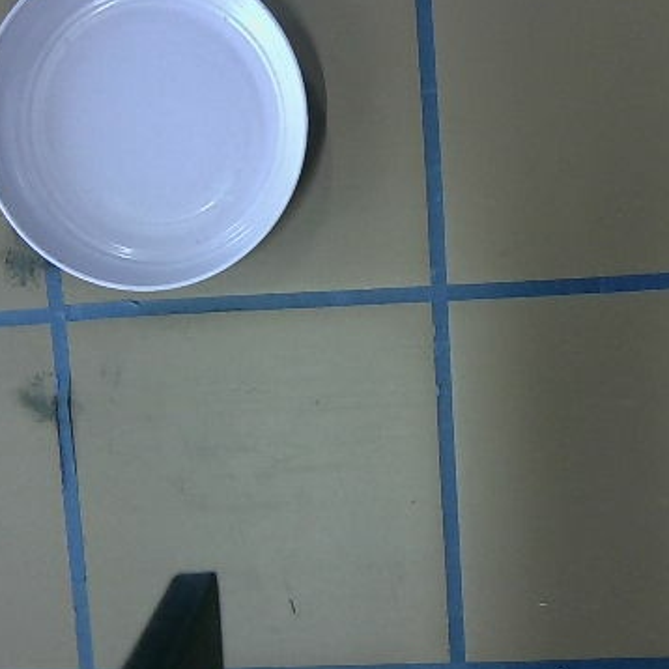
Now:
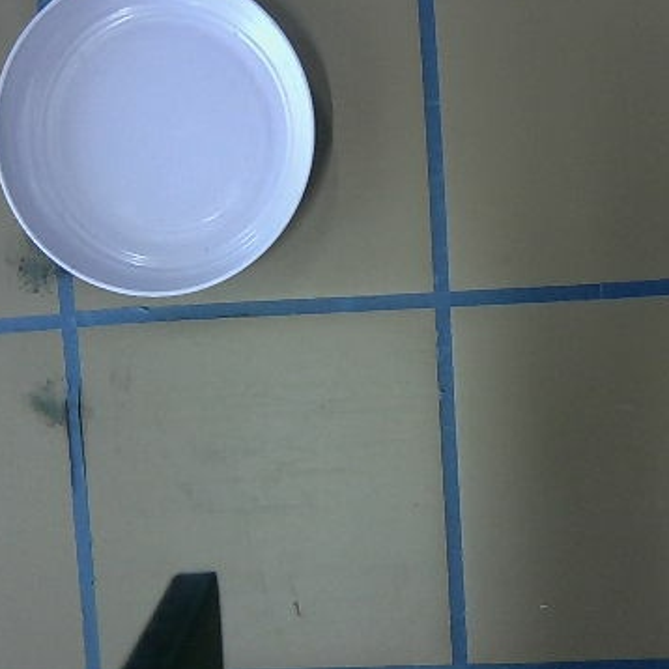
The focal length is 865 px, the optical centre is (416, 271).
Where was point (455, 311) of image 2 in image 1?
[452, 305]
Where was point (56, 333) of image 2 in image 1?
[45, 328]
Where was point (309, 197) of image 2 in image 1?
[302, 188]
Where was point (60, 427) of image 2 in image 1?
[50, 422]
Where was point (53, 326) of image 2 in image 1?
[41, 320]
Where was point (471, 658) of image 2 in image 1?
[469, 656]
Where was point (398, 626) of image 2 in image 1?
[395, 624]
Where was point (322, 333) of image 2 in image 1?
[316, 328]
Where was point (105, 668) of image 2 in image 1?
[98, 665]
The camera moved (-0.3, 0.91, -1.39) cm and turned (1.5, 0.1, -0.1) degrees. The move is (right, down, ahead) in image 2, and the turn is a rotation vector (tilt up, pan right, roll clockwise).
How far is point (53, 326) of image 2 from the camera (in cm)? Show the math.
Match in image 1: (41, 320)
Lens distortion: small
Corrected for the turn = (41, 320) rotated by (-1.5, -0.1, 0.1) degrees = (38, 342)
Disparity in y = 342 - 326 = 16 px
Pixels from centre = 342 - 271 = 71 px
Depth = (focal length × move down - pixels from centre × move ahead) / disparity = (865 × 0.91 - 71 × (-1.39)) / 16 = (787.15 - (-98.69)) / 16 = 885.84 / 16 = 55.4 cm
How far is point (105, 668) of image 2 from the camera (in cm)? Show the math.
Match in image 1: (98, 665)
Lens distortion: small
Corrected for the turn = (98, 665) rotated by (-1.5, -0.1, 0.1) degrees = (92, 692)
Disparity in y = 692 - 668 = 24 px
Pixels from centre = 692 - 271 = 421 px
Depth = (focal length × move down - pixels from centre × move ahead) / disparity = (865 × 0.91 - 421 × (-1.39)) / 24 = (787.15 - (-585.19)) / 24 = 1372.34 / 24 = 57.2 cm
